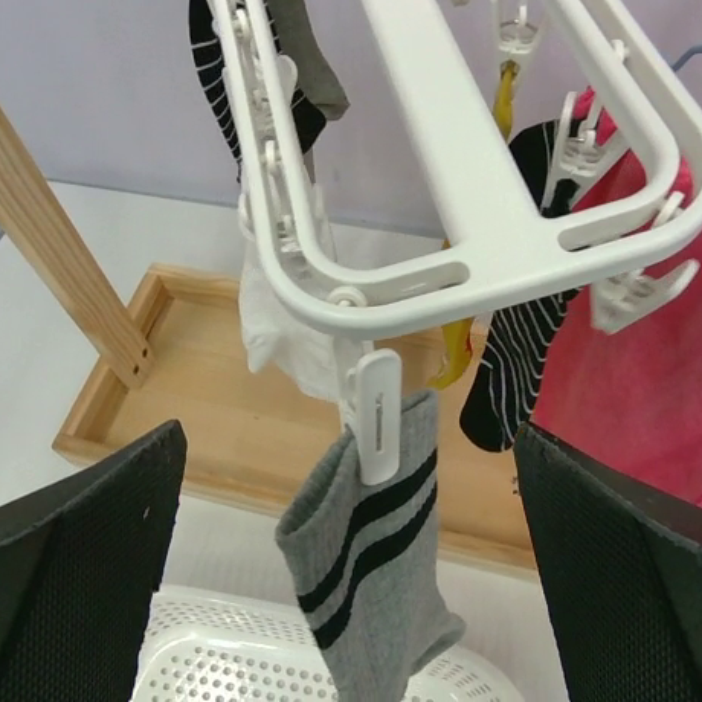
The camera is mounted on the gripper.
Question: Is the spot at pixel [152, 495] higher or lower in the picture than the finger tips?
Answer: Lower

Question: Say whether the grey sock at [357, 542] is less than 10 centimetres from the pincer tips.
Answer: Yes

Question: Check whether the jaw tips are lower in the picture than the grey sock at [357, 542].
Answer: No

